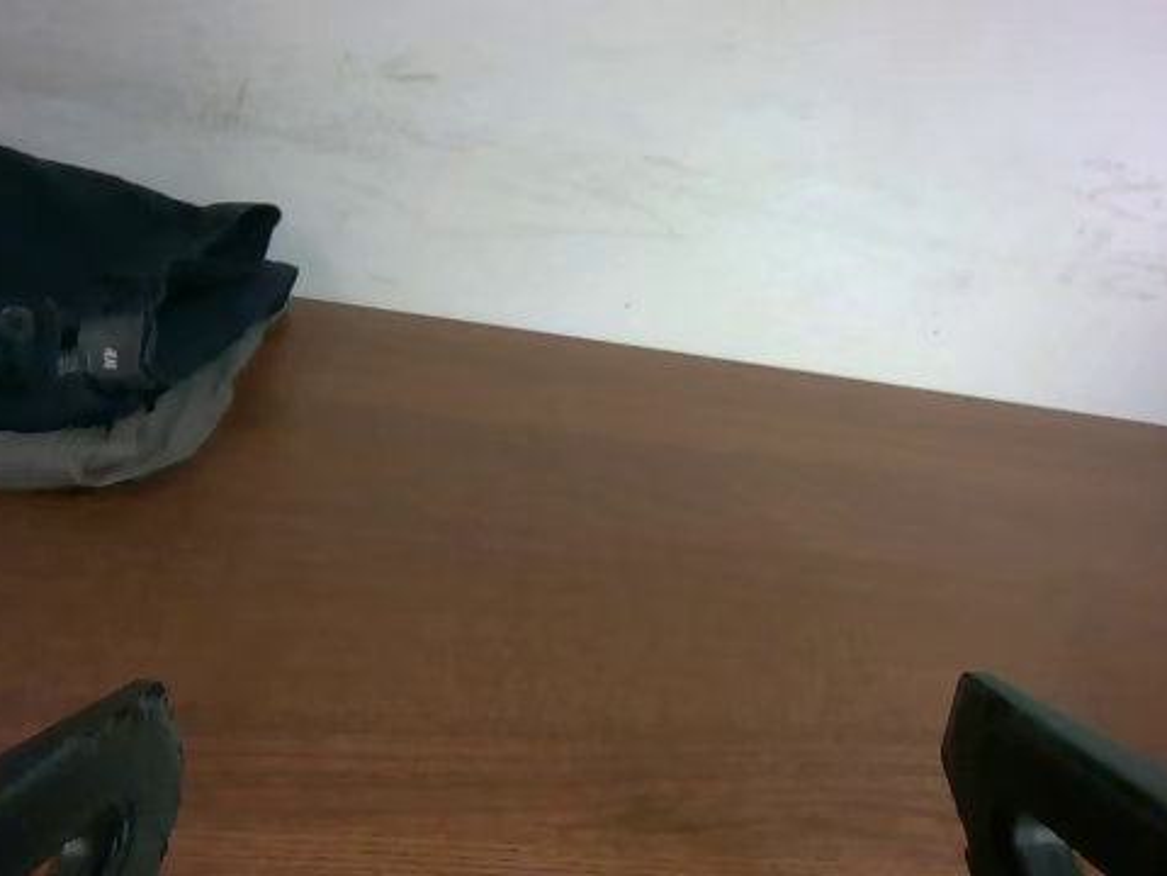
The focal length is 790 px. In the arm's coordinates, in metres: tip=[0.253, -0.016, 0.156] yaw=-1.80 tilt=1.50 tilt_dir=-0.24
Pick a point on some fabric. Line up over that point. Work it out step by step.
Fabric: pixel (18, 290)
Going straight down, the gripper lands: below the picture
Gap right in the picture: about -0.247 m
Gap up in the picture: about 0.288 m
Picture right, in the arm's axes = (cos(yaw), sin(yaw)) = (cos(-1.80), sin(-1.80)) = (-0.227, -0.974)
Picture up, in the arm's axes = (-sin(yaw), cos(yaw)) = (0.974, -0.227)
Move = gap right * picture right + gap up * picture up = -0.247 * (-0.227, -0.974) + 0.288 * (0.974, -0.227) = (0.337, 0.175) m
New position = tip + move = (0.253, -0.016) + (0.337, 0.175) = (0.590, 0.159) m
Distance to move = sqrt(0.337^2 + 0.175^2) = 0.380 m
Lined up before moving (within 0.02 m)? 0.380 >= 0.02, so no
